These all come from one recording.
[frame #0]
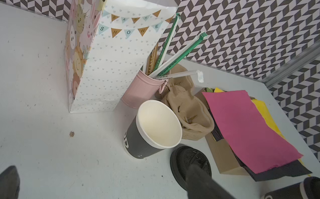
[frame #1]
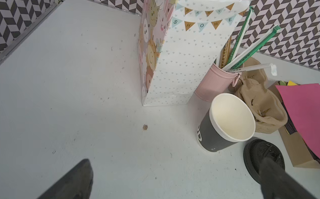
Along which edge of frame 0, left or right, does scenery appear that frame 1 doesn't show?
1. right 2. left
1. right
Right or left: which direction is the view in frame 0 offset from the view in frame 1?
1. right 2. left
1. right
